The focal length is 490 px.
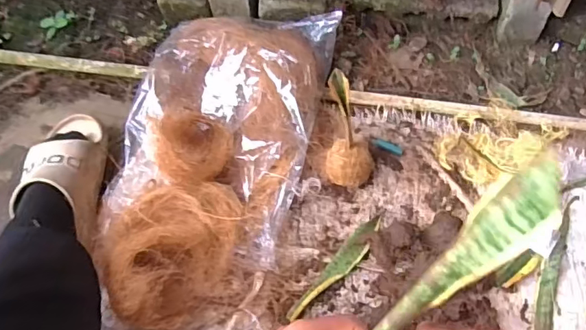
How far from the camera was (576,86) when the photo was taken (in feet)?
2.796

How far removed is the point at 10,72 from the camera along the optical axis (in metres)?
0.958

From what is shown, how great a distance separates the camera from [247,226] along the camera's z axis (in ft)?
2.428

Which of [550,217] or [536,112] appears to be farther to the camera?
[536,112]

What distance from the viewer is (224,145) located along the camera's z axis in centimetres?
76.4

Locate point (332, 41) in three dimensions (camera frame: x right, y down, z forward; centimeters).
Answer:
(7.0, -21.3, 84.1)

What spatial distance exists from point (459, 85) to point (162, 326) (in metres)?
0.631

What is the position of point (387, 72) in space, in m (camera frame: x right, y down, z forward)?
(0.176, -0.171, 0.895)

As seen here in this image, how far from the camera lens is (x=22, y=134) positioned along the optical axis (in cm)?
88.6

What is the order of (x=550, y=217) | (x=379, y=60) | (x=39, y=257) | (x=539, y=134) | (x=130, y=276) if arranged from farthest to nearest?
(x=379, y=60) → (x=539, y=134) → (x=130, y=276) → (x=39, y=257) → (x=550, y=217)

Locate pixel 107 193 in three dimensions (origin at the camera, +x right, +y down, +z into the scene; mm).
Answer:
(-293, 46, 804)

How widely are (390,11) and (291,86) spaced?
0.278 meters

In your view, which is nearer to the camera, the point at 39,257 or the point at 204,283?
the point at 39,257

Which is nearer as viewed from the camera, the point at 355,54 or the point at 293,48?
the point at 293,48

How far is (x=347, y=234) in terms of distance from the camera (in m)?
0.765

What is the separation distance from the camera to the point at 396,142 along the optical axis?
837 mm

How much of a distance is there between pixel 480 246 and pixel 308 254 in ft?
1.627

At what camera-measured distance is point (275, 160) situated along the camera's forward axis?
74.8 centimetres

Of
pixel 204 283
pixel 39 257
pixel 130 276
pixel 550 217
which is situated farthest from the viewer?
pixel 204 283

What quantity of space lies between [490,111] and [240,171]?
44.0cm

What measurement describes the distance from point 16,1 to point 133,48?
11.26 inches

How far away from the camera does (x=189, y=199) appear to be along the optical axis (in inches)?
28.67

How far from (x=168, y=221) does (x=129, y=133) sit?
183 millimetres
